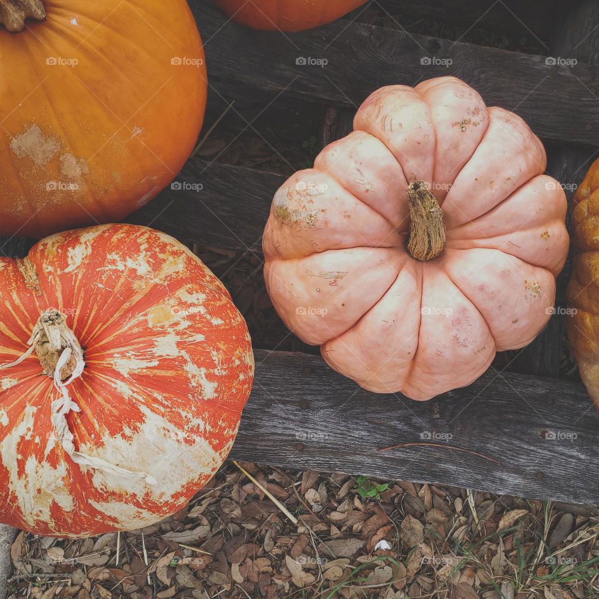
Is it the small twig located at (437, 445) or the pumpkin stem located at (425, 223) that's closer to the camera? pumpkin stem
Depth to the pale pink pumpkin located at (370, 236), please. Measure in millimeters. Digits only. 707
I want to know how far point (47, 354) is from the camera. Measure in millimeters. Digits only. 626
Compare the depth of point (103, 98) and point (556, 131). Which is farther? point (556, 131)
